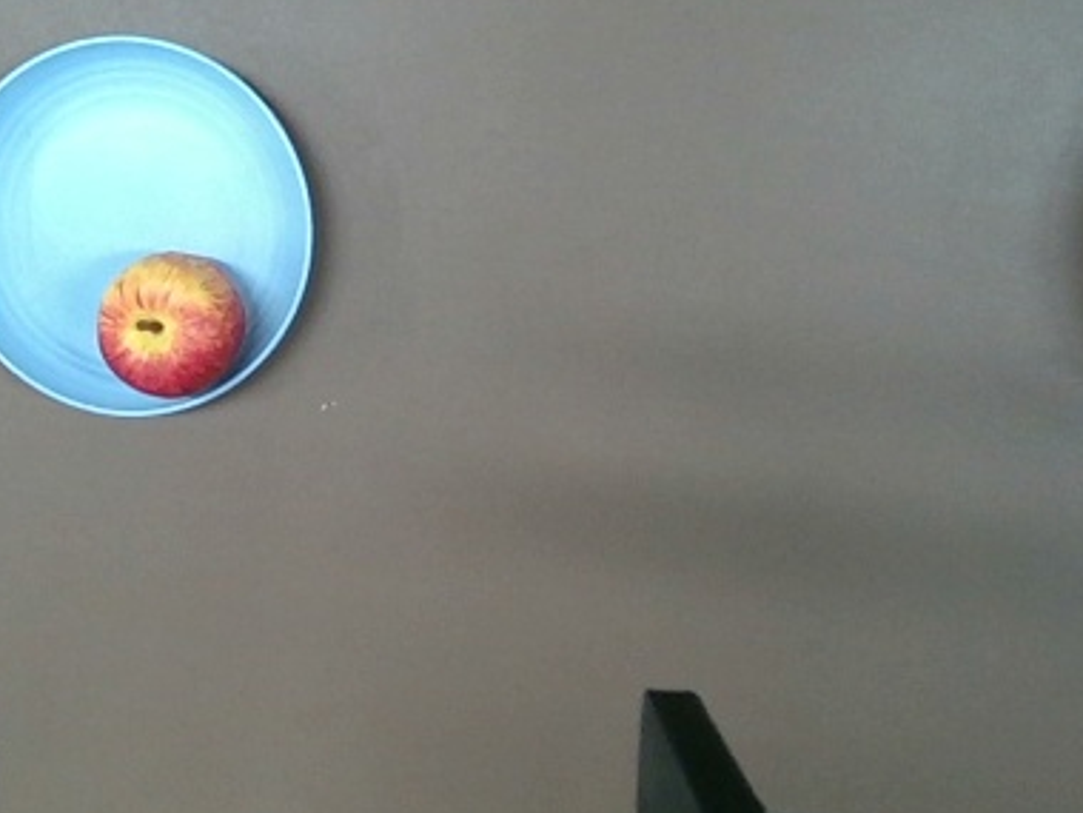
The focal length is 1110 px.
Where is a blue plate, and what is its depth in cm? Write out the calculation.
Position in the image: (121, 146)
Edge pixels: (126, 38), (126, 415)
Span in the image = 415 - 38 = 377 px
Actual span ~ 20.0 cm
Depth = focal length * actual span / span in the image = 1110 * 20.0 / 377 = 58.9 cm
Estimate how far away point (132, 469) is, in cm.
62.7
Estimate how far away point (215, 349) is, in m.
0.554
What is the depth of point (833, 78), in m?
0.569
